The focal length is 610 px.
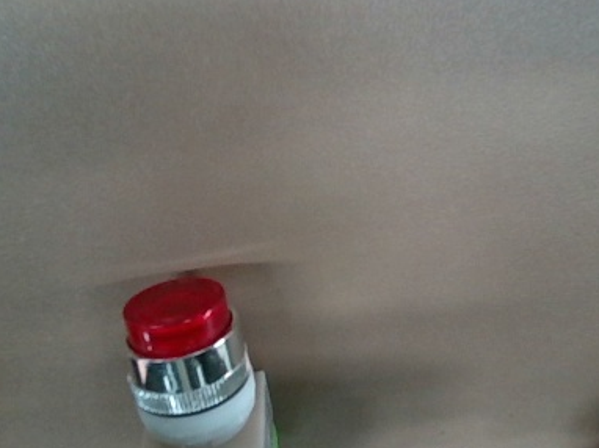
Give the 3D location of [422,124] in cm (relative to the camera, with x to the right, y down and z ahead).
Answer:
(2.8, -2.3, 14.1)

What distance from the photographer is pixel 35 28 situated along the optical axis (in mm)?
129

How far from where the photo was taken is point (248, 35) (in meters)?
0.132

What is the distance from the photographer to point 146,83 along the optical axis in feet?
0.440

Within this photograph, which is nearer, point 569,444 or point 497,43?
point 497,43

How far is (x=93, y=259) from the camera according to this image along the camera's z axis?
149 millimetres

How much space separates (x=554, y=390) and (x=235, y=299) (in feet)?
0.309

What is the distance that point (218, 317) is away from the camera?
13.2cm

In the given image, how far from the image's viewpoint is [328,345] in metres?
0.161

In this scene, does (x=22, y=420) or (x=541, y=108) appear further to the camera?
(x=22, y=420)

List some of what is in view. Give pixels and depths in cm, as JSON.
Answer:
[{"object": "red button", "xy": [192, 397], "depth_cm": 13.1}]

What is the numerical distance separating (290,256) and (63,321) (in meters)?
0.061

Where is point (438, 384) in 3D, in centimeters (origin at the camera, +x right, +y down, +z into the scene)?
(3.9, 4.5, 16.8)

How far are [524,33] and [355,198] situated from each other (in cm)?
5.2

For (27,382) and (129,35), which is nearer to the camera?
(129,35)

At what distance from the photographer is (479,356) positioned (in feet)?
0.541

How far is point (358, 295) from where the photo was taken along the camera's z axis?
156 millimetres
